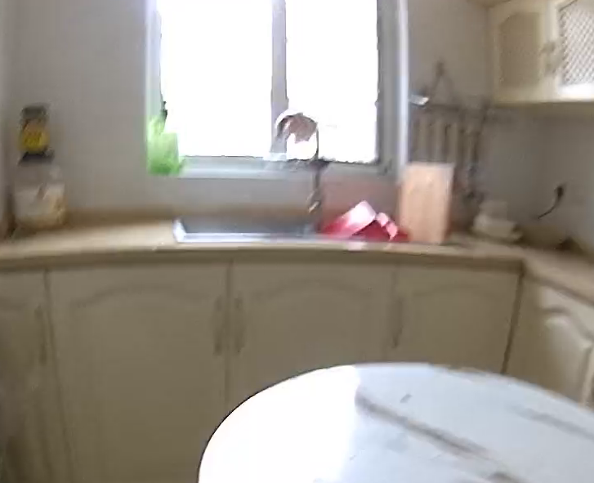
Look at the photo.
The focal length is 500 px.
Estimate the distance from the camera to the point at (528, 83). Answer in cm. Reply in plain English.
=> It's 184 centimeters away.
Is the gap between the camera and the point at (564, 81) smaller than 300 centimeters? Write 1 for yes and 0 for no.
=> 1
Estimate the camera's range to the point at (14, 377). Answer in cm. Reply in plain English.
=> I'd say 115 centimeters.
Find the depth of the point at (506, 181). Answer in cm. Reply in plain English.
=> It's 213 centimeters away.
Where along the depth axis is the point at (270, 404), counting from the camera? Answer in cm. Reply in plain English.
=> Around 64 centimeters.
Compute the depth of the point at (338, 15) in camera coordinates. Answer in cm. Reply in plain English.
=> Estimated at 202 centimeters.
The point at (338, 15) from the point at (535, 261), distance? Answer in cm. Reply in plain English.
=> They're about 122 centimeters apart.
